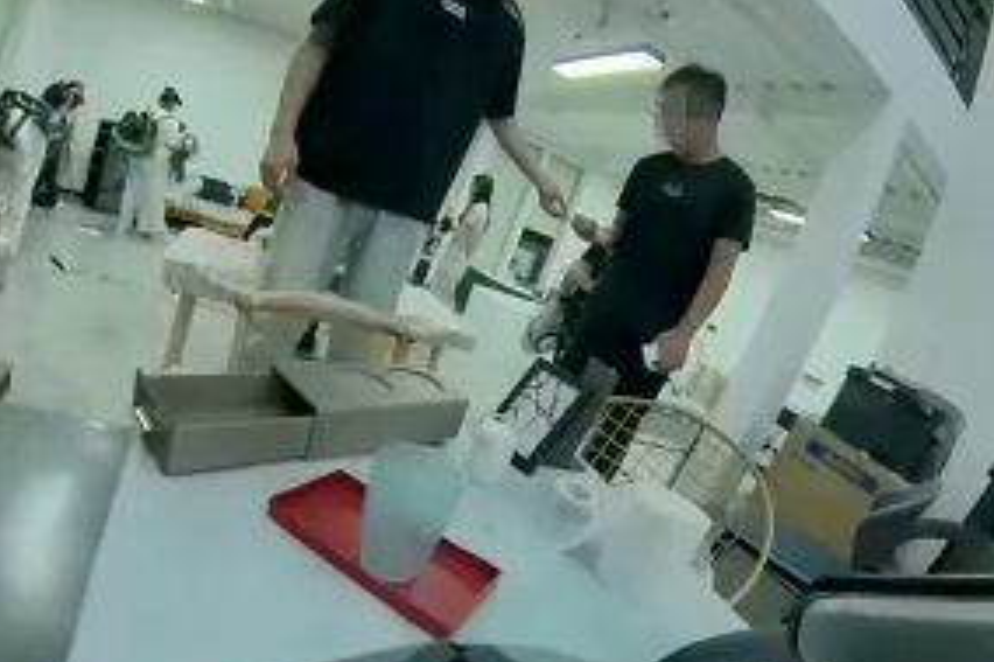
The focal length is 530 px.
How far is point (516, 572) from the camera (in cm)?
49.3
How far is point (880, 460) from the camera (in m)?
1.94
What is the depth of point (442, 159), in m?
1.23
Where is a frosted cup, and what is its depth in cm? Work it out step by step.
Pixel: (411, 481)
Edges: (367, 507), (450, 521)
Size in pixels = sqrt((450 - 367)^2 + (521 - 507)^2) = 84 px
Physical size ≈ 6.5 cm
Distance from the camera = focal length * physical size / size in pixels = 530 * 6.5 / 84 = 41.0 cm
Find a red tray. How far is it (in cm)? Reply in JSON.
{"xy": [323, 513], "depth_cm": 47.7}
